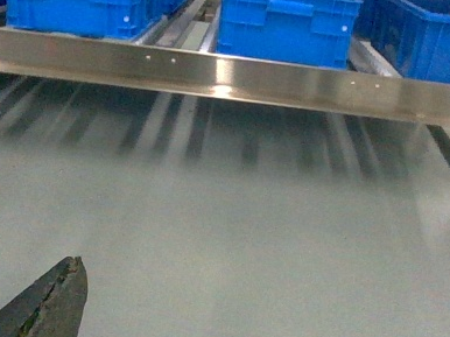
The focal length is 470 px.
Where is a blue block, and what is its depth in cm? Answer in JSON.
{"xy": [283, 14], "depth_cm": 106.4}
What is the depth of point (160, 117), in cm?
153.4
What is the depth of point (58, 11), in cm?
112.0
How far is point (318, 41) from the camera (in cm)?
108.9
